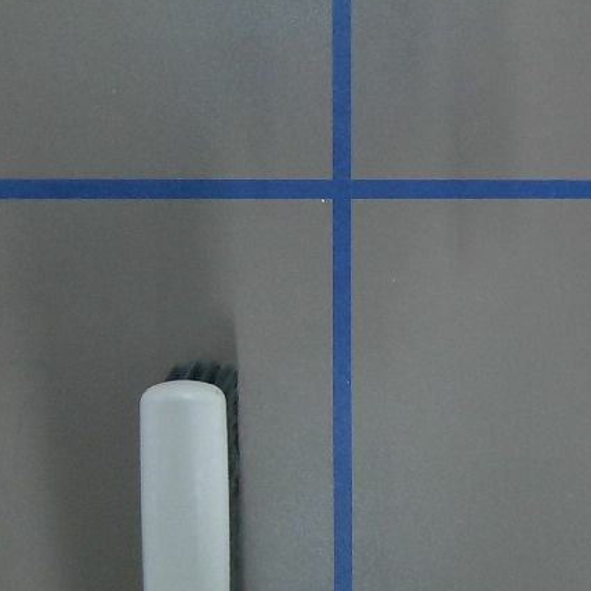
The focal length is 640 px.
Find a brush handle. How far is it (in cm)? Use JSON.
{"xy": [187, 533], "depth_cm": 28.3}
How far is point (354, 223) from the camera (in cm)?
33.7
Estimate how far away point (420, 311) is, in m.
0.34
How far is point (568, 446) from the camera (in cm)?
35.1
